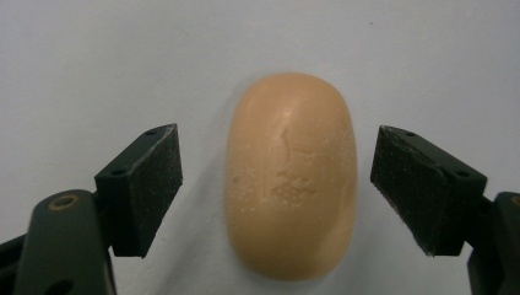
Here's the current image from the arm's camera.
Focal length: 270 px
(1) What gripper opening do I need for the tan oval soap bar in cm?
Solution: 5.4 cm
(2) Need the tan oval soap bar's length. In cm, please.
Solution: 9.0 cm
(3) Estimate depth: the tan oval soap bar. In cm, please.
Solution: 10.8 cm
